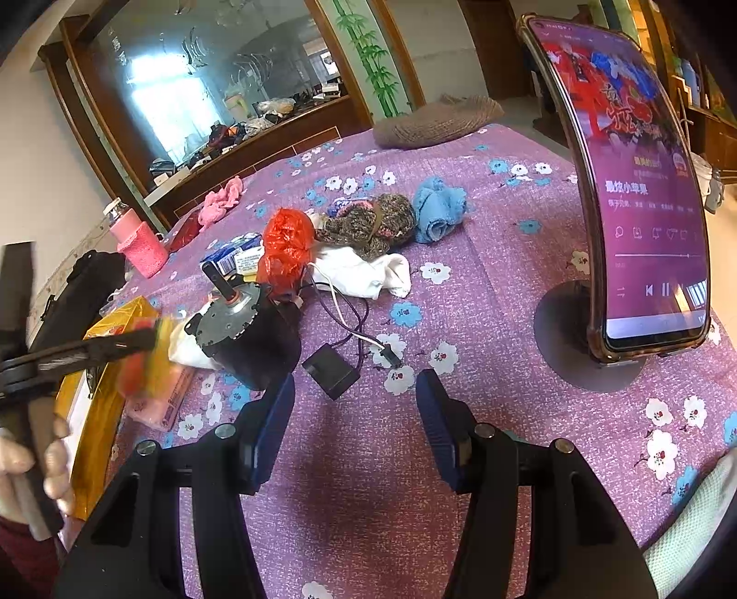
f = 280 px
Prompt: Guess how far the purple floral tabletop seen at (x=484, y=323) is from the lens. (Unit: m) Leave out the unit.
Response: 0.158

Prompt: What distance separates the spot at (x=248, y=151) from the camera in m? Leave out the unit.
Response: 1.046

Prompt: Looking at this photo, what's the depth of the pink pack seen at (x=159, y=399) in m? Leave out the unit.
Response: 0.180

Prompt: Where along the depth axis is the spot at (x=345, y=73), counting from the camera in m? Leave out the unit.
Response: 0.864

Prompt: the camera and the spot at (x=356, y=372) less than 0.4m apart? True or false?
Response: True

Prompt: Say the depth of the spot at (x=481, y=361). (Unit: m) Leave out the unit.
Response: 0.143

